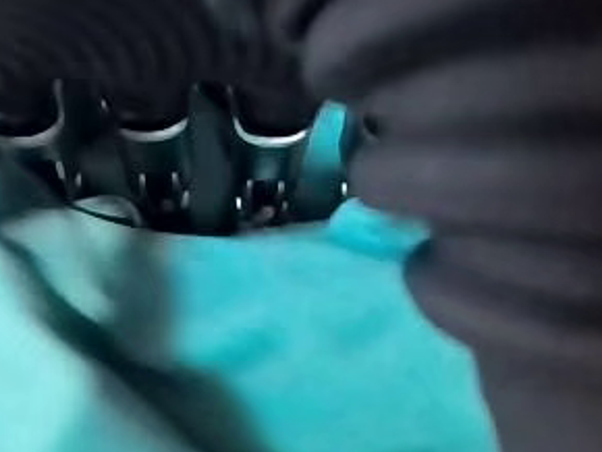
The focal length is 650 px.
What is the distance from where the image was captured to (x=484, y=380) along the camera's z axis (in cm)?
9.0

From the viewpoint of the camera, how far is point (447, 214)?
7.9cm

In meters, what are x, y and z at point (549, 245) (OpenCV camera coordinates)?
(0.026, 0.003, 0.074)

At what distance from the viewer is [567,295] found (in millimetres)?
76

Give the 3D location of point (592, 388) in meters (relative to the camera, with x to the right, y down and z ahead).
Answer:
(0.035, 0.020, 0.079)

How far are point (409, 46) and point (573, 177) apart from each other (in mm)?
20

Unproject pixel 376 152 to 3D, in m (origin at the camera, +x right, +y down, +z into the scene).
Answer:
(0.009, -0.008, 0.082)

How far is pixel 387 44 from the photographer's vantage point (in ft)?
0.22

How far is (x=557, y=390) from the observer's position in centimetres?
8.2

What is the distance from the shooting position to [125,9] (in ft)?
0.27

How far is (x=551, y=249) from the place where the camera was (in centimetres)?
7.4

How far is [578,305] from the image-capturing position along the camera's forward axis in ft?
0.25

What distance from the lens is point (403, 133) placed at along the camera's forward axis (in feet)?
0.25
